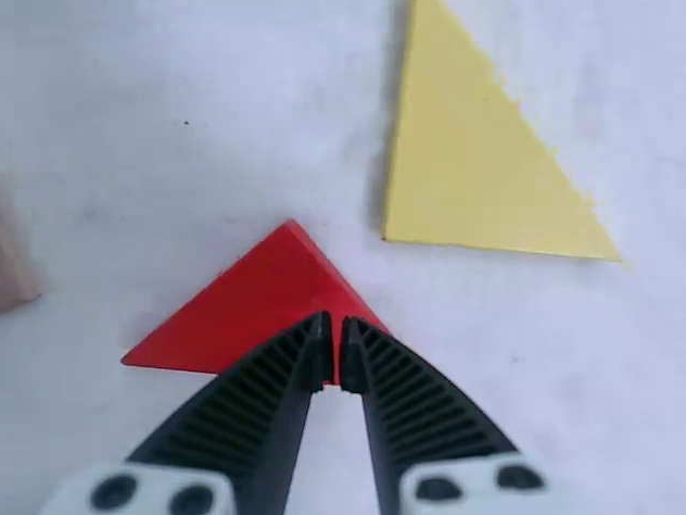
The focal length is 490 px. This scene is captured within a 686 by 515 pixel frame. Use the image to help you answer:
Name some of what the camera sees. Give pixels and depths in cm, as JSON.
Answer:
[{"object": "yellow triangle", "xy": [473, 172], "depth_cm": 13.2}, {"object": "red triangle", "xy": [253, 309], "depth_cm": 14.4}]

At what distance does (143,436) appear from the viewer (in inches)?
6.56

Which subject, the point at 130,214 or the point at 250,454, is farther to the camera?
the point at 130,214

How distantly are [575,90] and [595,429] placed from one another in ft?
0.358

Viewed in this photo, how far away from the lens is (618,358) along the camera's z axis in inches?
6.25

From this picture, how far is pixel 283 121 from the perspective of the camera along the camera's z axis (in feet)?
0.450

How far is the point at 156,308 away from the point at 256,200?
0.154 feet

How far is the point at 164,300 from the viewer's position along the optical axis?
152 millimetres

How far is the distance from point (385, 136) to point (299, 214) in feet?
0.110

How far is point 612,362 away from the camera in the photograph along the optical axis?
0.159 m

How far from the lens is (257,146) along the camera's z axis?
0.456 ft

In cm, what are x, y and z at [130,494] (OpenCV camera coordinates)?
(-3.2, 3.5, 7.4)

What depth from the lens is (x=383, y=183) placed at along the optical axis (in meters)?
0.142

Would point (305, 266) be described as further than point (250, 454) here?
Yes

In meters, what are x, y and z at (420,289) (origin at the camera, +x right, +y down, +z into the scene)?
(0.024, 0.010, 0.151)

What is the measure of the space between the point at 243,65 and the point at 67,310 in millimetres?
92

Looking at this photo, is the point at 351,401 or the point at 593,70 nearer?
the point at 593,70

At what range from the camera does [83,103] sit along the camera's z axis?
136mm
